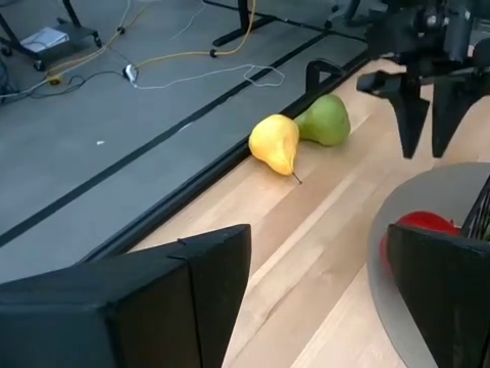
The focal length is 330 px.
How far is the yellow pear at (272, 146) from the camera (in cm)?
53.9
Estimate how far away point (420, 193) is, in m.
0.508
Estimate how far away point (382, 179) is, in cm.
54.6
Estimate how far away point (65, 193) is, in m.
1.729
